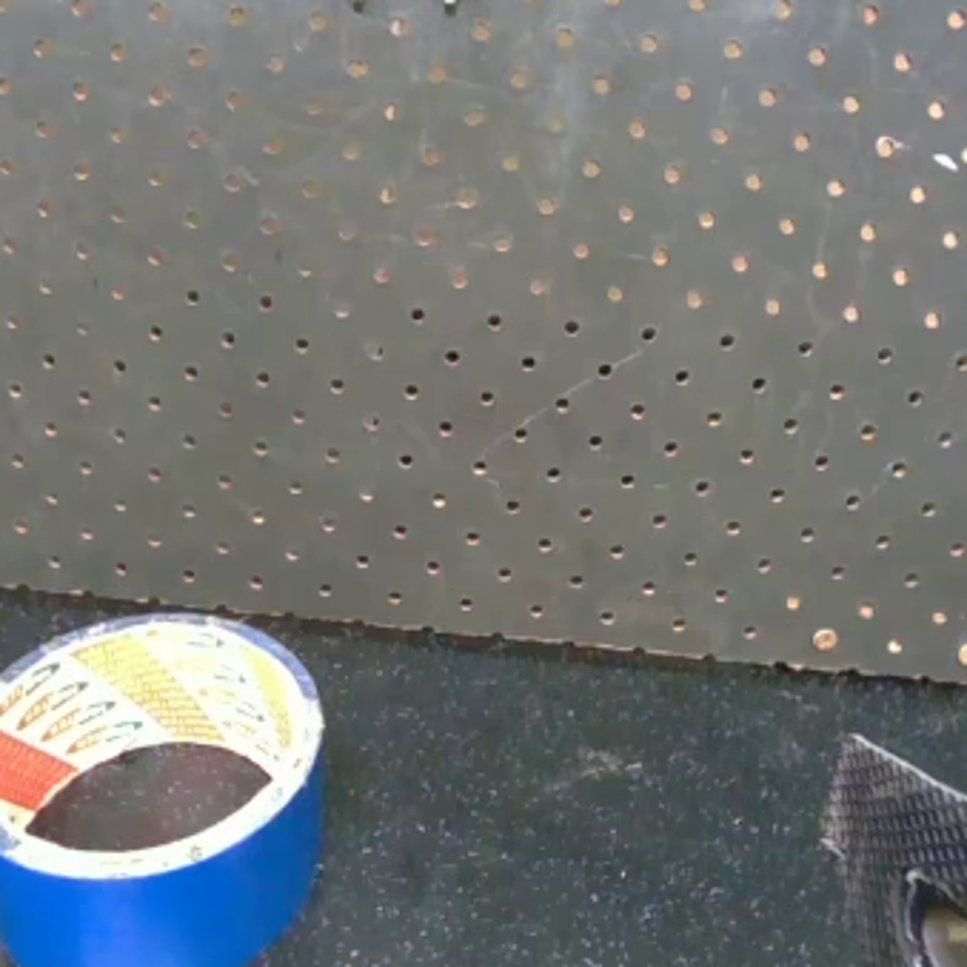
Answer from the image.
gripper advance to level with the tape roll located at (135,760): 14 cm.
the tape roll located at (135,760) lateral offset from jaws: Left 8 cm.
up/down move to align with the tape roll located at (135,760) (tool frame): Down 14 cm.
